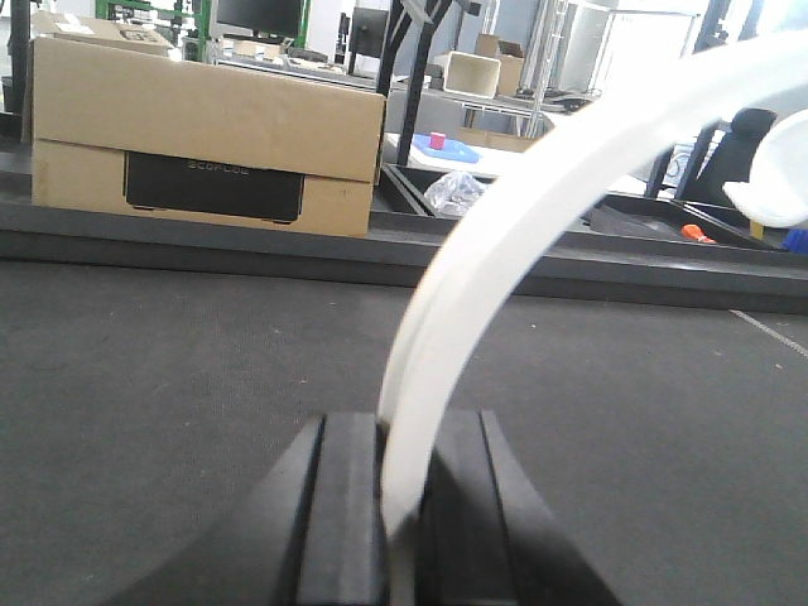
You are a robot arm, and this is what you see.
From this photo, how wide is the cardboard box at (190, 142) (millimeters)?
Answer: 209 mm
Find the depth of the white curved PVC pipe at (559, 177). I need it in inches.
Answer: 3.5 in
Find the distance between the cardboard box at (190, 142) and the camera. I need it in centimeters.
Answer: 84.0 cm
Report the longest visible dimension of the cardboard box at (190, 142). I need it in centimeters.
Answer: 44.3 cm
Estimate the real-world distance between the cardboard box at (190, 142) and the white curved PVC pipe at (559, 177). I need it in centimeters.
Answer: 82.3 cm
